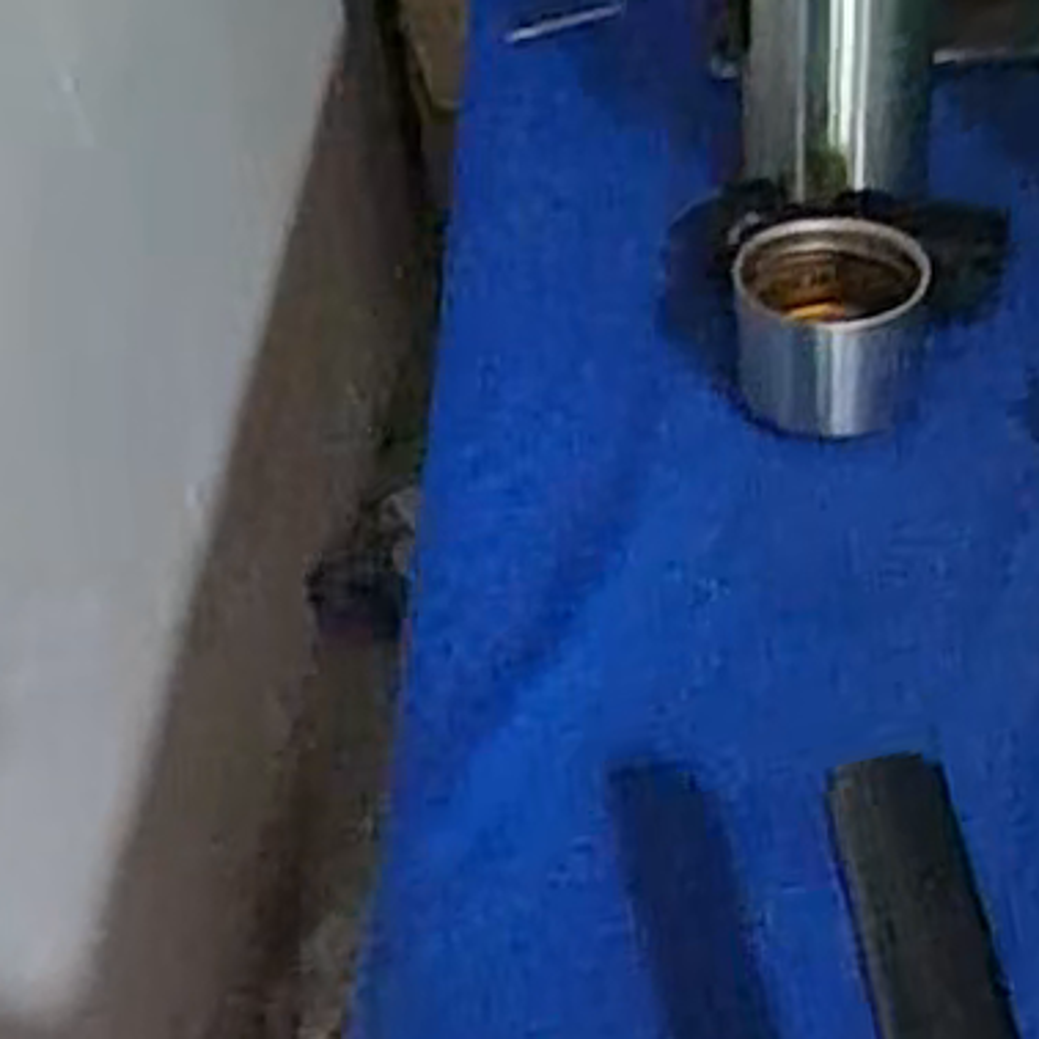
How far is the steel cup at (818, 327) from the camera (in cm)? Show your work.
Edge pixels: (831, 215), (831, 439)
Real size: about 7.5 cm
Size in the image = 439 - 215 = 224 px
Focal length: about 1780 px
Depth = focal length * real size / size in the image = 1780 * 7.5 / 224 = 59.6 cm
